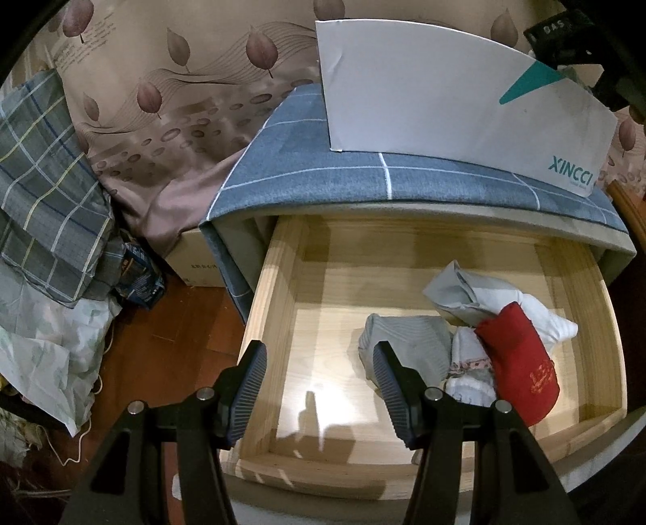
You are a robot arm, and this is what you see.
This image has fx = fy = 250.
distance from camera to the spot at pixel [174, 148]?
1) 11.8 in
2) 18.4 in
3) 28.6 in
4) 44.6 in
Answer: 2
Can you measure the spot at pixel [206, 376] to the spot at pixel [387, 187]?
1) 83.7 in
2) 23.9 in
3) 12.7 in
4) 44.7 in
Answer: 2
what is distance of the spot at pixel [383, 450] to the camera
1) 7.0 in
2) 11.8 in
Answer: 1
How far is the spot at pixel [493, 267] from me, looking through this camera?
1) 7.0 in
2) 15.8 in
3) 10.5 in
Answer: 3
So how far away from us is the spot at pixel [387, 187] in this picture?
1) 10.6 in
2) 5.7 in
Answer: 2
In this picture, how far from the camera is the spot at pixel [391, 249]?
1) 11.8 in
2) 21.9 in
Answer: 1
